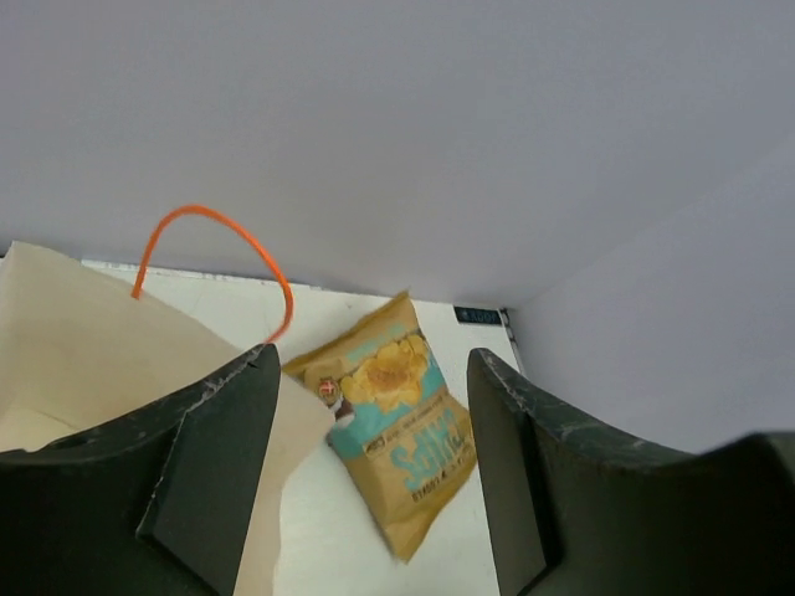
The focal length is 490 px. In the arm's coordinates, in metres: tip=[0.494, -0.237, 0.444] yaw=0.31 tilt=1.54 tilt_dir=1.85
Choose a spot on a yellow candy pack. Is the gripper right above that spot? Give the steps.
Yellow candy pack: pixel (401, 433)
Spot straight below the gripper: (129, 556)
Gap right in the picture ≈ 0.245 m
Gap up in the picture ≈ 0.143 m
Picture right, in the arm's axes = (cos(yaw), sin(yaw)) = (cos(0.31), sin(0.31)) = (0.952, 0.305)
Picture up, in the arm's axes = (-sin(yaw), cos(yaw)) = (-0.305, 0.952)
Move = gap right × picture right + gap up × picture up = 0.245 × (0.952, 0.305) + 0.143 × (-0.305, 0.952) = (0.190, 0.211) m
Target = tip + move = (0.494, -0.237) + (0.190, 0.211) = (0.684, -0.026) m
Distance to move = √(0.190² + 0.211²) = 0.284 m
Lined up (within 0.02 m)? 0.284 ≥ 0.02, so no
